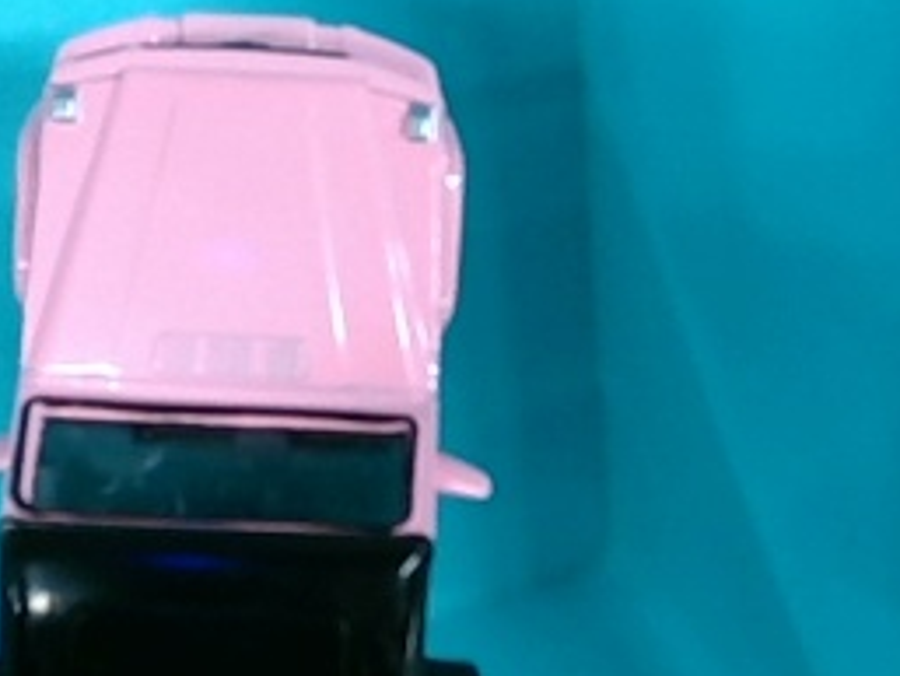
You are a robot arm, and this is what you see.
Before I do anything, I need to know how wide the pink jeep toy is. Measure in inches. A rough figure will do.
2 in
